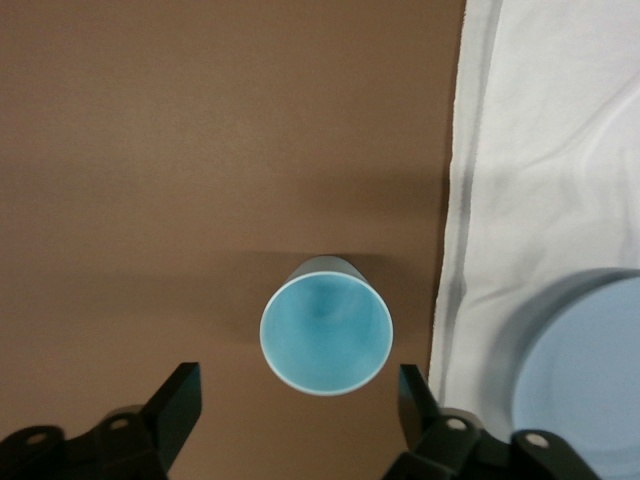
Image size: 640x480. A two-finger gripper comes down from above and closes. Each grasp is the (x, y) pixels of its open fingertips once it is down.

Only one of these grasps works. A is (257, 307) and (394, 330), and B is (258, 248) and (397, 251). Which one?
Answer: A

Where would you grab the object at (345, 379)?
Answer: [[257, 322], [396, 314]]

